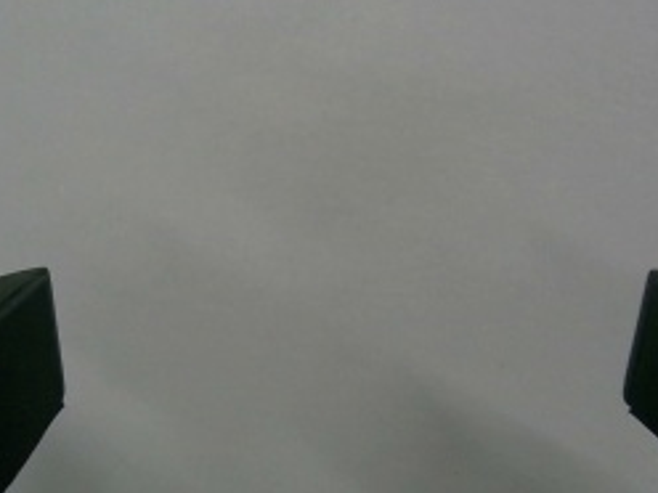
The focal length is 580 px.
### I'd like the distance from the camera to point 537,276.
around 154 mm

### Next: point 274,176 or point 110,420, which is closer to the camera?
point 110,420

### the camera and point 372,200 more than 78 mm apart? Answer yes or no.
yes

